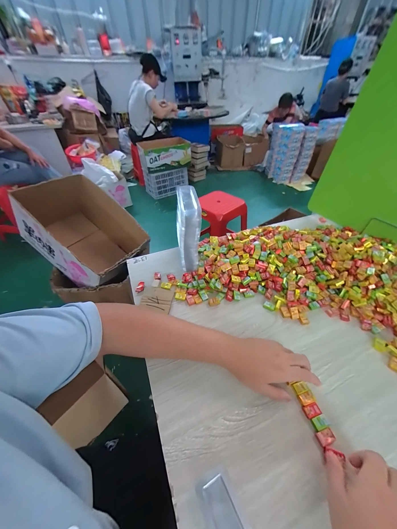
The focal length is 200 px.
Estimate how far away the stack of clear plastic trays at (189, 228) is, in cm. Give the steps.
Opposite edges: (189, 185), (189, 271)
Actual size ≈ 23.9 cm
Size in pixels = 271 - 185 = 86 px
Distance = focal length · actual size / size in pixels = 200 · 23.9 / 86 = 55.6 cm
